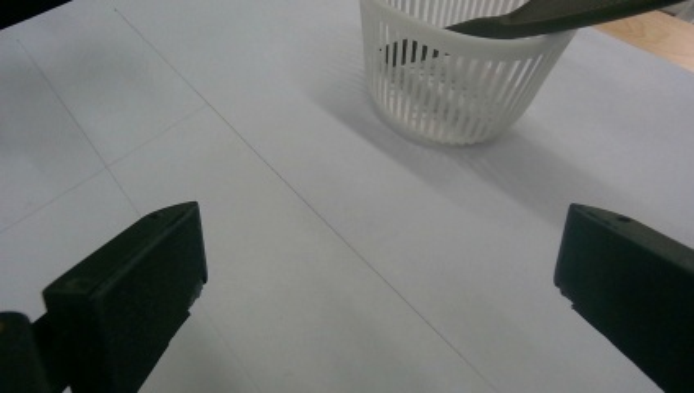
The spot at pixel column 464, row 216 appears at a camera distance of 23.4 cm.
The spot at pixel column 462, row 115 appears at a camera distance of 22.8 cm.
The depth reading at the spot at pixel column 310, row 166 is 26.2 cm.
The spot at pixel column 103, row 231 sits 24.4 cm from the camera.
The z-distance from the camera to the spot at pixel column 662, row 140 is 25.4 cm.
